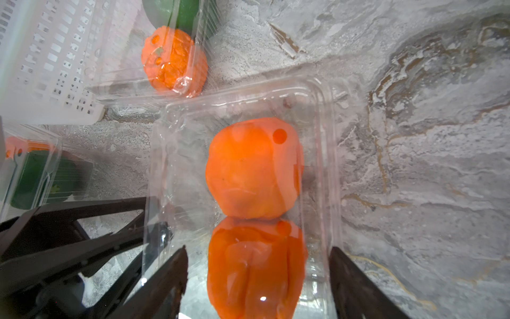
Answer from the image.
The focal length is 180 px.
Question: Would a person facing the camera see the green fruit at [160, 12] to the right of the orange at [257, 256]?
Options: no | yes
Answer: yes

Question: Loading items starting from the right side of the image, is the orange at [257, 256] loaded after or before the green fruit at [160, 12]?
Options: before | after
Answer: before

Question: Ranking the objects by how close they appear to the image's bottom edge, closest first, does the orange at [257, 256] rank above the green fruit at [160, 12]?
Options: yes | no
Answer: yes

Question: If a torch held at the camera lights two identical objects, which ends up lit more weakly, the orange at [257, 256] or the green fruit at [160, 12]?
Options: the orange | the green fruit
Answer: the green fruit

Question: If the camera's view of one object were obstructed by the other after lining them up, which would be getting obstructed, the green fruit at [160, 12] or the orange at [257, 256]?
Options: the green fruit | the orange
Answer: the green fruit

